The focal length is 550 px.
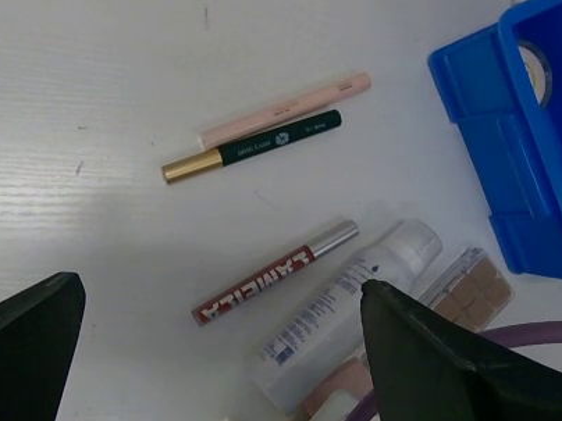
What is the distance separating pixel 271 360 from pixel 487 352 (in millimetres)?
270

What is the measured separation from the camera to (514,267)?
1.458ft

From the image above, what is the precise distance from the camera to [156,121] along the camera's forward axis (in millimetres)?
360

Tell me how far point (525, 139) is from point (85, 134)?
0.940 feet

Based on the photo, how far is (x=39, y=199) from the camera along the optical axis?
1.102ft

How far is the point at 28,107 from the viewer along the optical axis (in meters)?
0.334

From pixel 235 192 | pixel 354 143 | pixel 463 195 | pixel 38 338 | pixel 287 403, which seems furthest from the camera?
pixel 463 195

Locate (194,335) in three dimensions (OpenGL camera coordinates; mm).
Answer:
(-59, -85, -368)

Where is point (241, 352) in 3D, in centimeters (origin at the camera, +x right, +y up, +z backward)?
(-2.8, -9.9, -37.8)

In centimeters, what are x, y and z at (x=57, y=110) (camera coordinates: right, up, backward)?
(-14.2, 6.4, -34.0)

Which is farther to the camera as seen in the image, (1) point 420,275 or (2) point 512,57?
(1) point 420,275

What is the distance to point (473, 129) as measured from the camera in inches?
16.45

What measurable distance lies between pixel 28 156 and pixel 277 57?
0.180 metres

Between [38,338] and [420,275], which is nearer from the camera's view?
[38,338]

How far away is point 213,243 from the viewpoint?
0.372 metres

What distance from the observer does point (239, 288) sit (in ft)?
1.209

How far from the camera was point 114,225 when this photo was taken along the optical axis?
0.351m

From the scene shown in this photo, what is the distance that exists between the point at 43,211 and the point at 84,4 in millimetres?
136

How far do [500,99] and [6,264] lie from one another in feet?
1.114

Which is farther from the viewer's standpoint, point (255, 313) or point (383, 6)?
point (383, 6)

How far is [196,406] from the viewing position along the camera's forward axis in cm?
36.8

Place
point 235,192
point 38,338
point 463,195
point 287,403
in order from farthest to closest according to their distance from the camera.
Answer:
point 463,195 → point 235,192 → point 287,403 → point 38,338

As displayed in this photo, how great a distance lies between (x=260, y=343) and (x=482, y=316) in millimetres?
175
